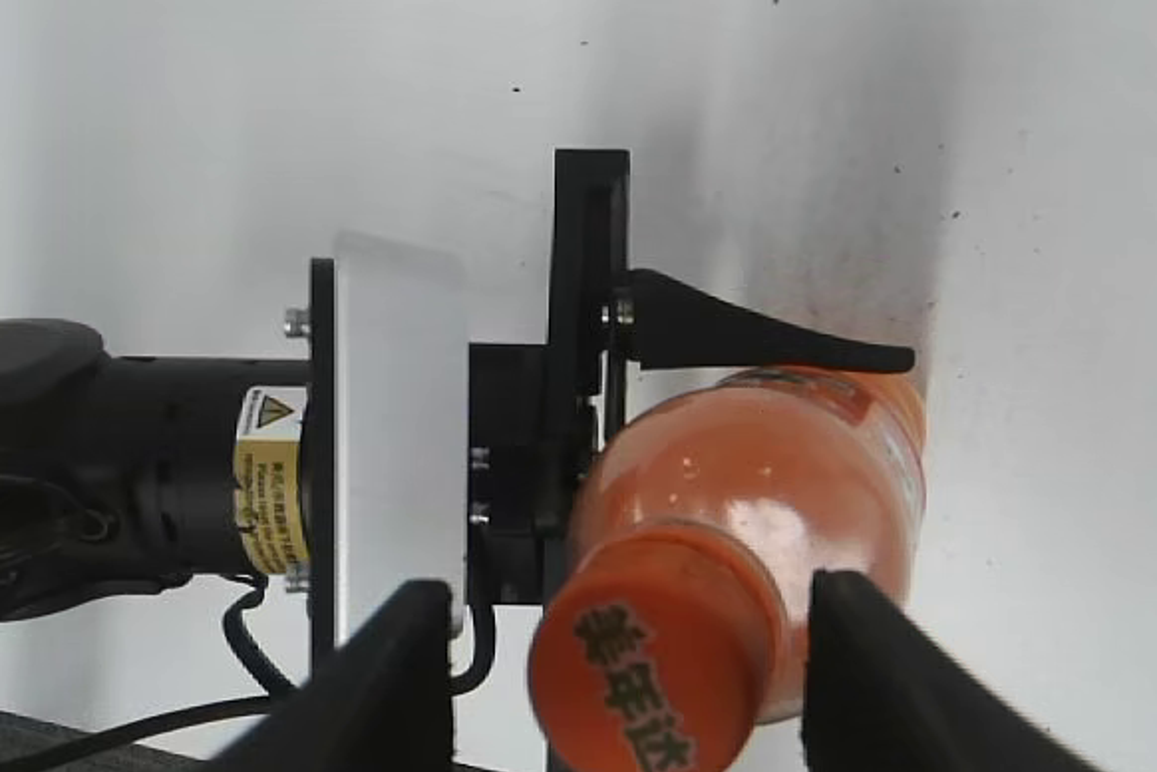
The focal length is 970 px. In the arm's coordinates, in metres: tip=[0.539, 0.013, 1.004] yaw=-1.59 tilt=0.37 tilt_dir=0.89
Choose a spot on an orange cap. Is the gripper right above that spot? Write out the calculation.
Orange cap: pixel (651, 655)
Going straight down, the gripper lands at: (631, 646)
Gap right in the picture ≈ 0.004 m
Gap up in the picture ≈ 0.002 m
Picture right, in the arm's axes = (cos(yaw), sin(yaw)) = (cos(-1.59), sin(-1.59)) = (-0.019, -1.000)
Picture up, in the arm's axes = (-sin(yaw), cos(yaw)) = (1.000, -0.019)
Move = gap right · picture right + gap up · picture up = 0.004 · (-0.019, -1.000) + 0.002 · (1.000, -0.019) = (0.002, -0.004) m
New position = tip + move = (0.539, 0.013) + (0.002, -0.004) = (0.541, 0.009) m
Distance to move = √(0.002² + (-0.004)²) = 0.004 m
Lined up (within 0.02 m)? 0.004 < 0.02, so yes
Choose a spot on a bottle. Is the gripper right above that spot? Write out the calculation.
Bottle: pixel (776, 476)
Going straight down, the gripper lands at: (631, 646)
Gap right in the picture ≈ 0.013 m
Gap up in the picture ≈ 0.014 m
Picture right, in the arm's axes = (cos(yaw), sin(yaw)) = (cos(-1.59), sin(-1.59)) = (-0.019, -1.000)
Picture up, in the arm's axes = (-sin(yaw), cos(yaw)) = (1.000, -0.019)
Move = gap right · picture right + gap up · picture up = 0.013 · (-0.019, -1.000) + 0.014 · (1.000, -0.019) = (0.014, -0.013) m
New position = tip + move = (0.539, 0.013) + (0.014, -0.013) = (0.553, 0.000) m
Distance to move = √(0.014² + (-0.013)²) = 0.019 m
Lined up (within 0.02 m)? 0.019 < 0.02, so yes
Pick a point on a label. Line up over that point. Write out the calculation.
Label: pixel (271, 418)
Going straight down, the gripper lands at: (631, 646)
Gap right in the picture ≈ -0.110 m
Gap up in the picture ≈ 0.009 m
Picture right, in the arm's axes = (cos(yaw), sin(yaw)) = (cos(-1.59), sin(-1.59)) = (-0.019, -1.000)
Picture up, in the arm's axes = (-sin(yaw), cos(yaw)) = (1.000, -0.019)
Move = gap right · picture right + gap up · picture up = -0.110 · (-0.019, -1.000) + 0.009 · (1.000, -0.019) = (0.011, 0.110) m
New position = tip + move = (0.539, 0.013) + (0.011, 0.110) = (0.550, 0.123) m
Distance to move = √(0.011² + 0.110²) = 0.111 m
Lined up before the move (within 0.02 m)? 0.111 ≥ 0.02, so no
